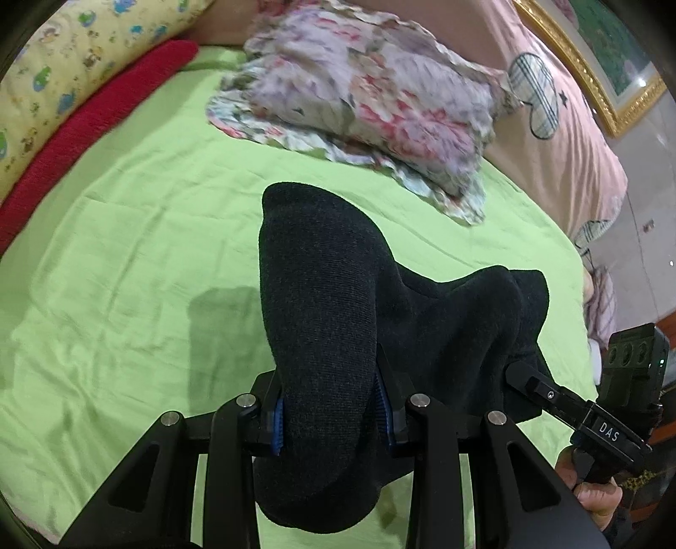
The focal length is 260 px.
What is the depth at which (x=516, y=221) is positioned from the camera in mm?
456

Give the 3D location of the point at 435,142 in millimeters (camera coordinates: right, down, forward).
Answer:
(147, -202, 312)

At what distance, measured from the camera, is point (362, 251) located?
117mm

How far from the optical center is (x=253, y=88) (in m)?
0.271

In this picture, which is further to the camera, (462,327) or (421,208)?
(421,208)

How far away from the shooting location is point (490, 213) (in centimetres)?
42.5

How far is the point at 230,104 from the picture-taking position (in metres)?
0.275

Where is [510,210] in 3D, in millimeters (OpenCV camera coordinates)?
(386, -161, 456)

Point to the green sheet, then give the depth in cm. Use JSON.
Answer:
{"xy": [126, 261], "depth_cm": 17.8}

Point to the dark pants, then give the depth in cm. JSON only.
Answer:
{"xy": [333, 338], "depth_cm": 9.0}

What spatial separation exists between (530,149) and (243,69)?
0.567 metres

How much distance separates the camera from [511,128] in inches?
13.88

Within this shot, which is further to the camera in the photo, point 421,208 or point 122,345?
point 421,208

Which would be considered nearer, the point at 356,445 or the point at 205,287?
the point at 356,445

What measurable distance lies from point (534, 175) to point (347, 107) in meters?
0.485

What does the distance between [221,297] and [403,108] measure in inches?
12.53

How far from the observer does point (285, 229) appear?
10.7 cm

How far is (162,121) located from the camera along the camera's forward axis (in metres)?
0.235

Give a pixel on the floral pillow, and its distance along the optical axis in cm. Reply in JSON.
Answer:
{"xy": [358, 97], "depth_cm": 27.0}

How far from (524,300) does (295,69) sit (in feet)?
1.184
